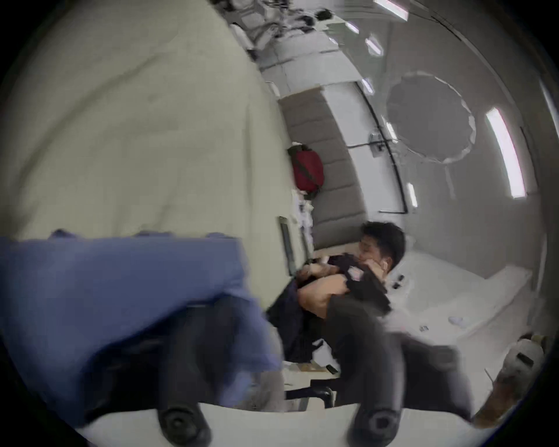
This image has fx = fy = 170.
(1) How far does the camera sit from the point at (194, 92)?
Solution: 18 cm
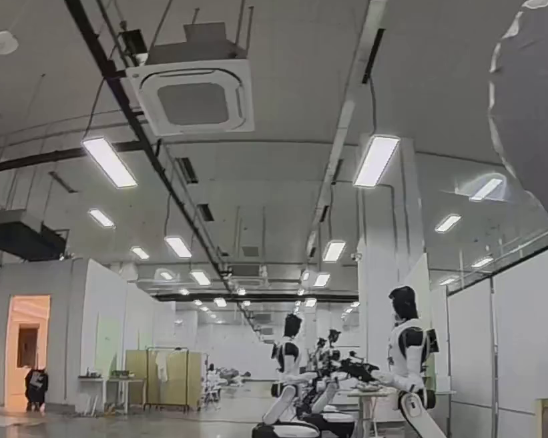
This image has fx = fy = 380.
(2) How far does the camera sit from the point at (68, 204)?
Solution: 812 cm
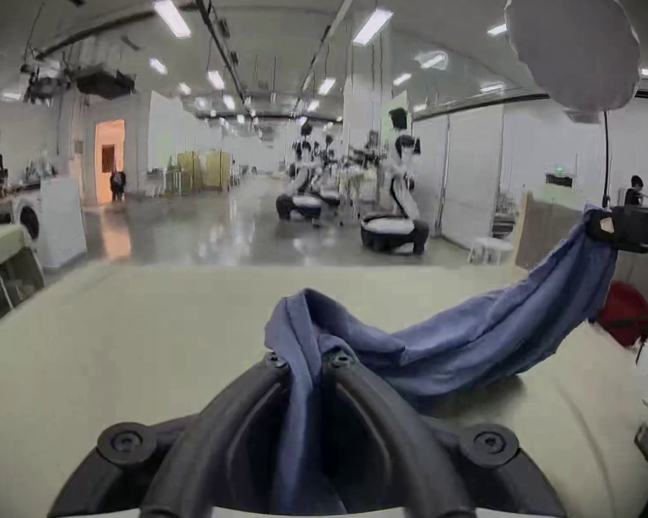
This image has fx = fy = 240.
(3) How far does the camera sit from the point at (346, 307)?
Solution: 64 cm
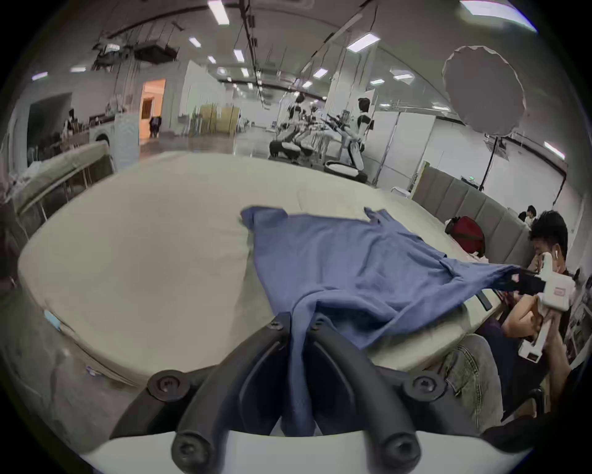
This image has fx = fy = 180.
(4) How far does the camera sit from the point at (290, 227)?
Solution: 38 cm
